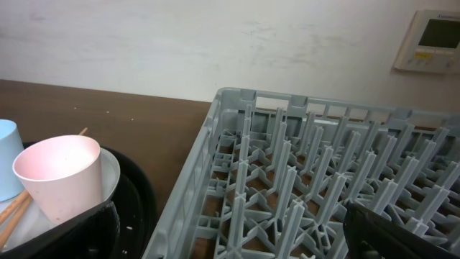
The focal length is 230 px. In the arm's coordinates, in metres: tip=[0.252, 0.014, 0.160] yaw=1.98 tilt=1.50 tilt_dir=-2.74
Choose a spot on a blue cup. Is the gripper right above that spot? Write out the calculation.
Blue cup: at (11, 147)
Where the gripper would land: below the picture
Offset right in the picture ≈ -0.255 m
Offset up in the picture ≈ 0.164 m
Picture right, in the arm's axes = (cos(yaw), sin(yaw)) = (cos(1.98), sin(1.98)) = (-0.398, 0.917)
Picture up, in the arm's axes = (-sin(yaw), cos(yaw)) = (-0.917, -0.398)
Move = offset right × picture right + offset up × picture up = -0.255 × (-0.398, 0.917) + 0.164 × (-0.917, -0.398) = (-0.049, -0.299) m
Goal = tip + move = (0.252, 0.014) + (-0.049, -0.299) = (0.203, -0.285) m
Length of the move = √((-0.049)² + (-0.299)²) = 0.303 m
Lined up (within 0.02 m)? 0.303 ≥ 0.02, so no
